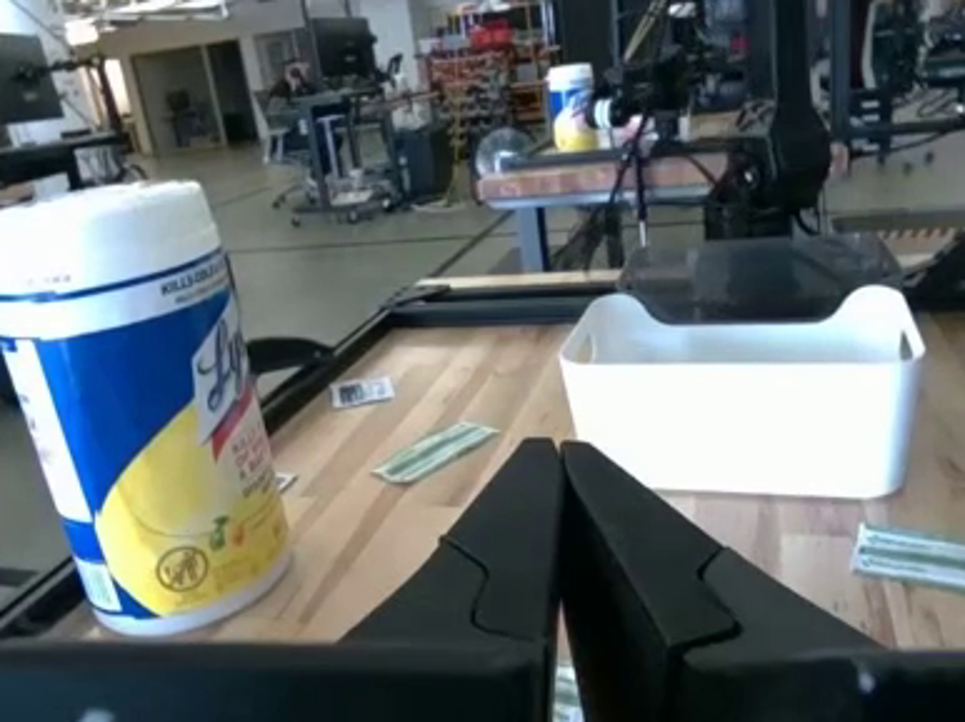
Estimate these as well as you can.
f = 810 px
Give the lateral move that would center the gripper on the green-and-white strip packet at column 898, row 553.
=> 18.0 cm right, approximately.
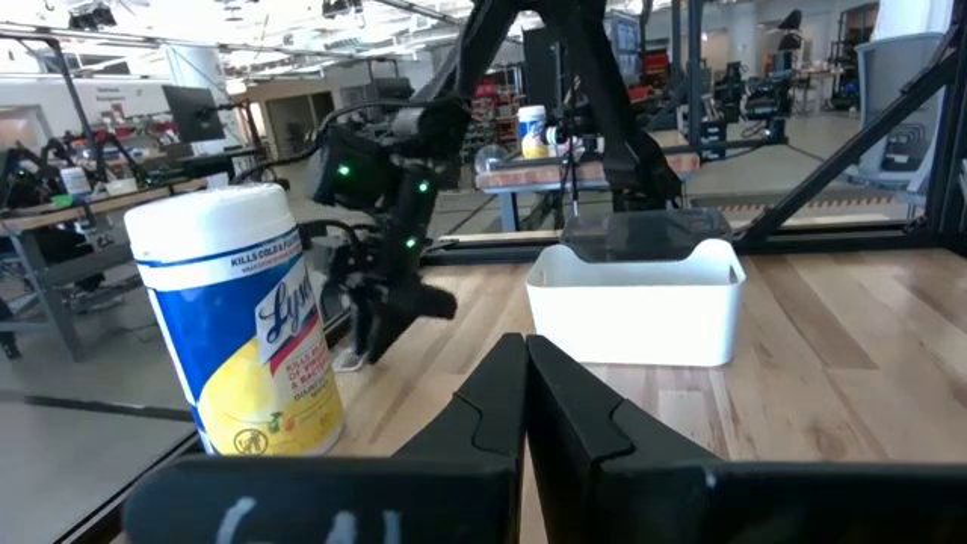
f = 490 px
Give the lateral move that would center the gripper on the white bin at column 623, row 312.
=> 10.8 cm right, approximately.
